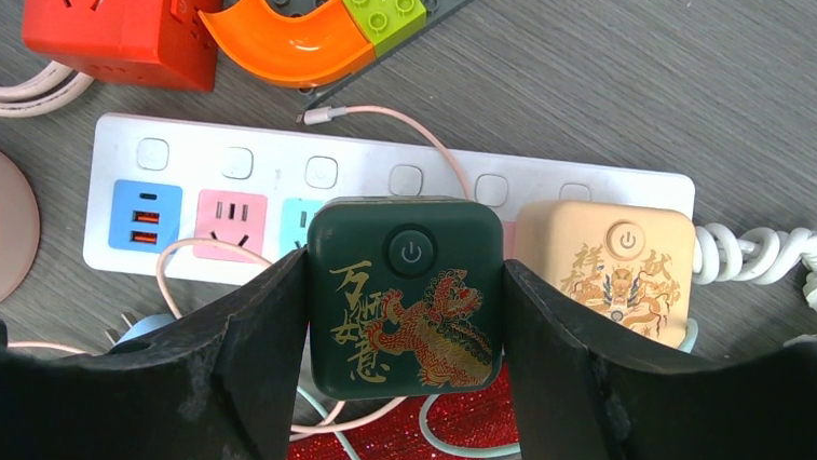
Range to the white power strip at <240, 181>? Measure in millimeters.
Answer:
Somewhere near 229 millimeters.
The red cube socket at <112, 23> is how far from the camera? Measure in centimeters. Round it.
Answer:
The red cube socket at <112, 23> sits about 20 centimeters away.
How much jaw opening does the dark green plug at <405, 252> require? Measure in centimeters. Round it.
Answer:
5 centimeters or so.
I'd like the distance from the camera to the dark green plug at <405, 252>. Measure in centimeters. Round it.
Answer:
Roughly 13 centimeters from the viewpoint.
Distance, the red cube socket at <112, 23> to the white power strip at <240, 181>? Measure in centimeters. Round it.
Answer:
It's about 9 centimeters.
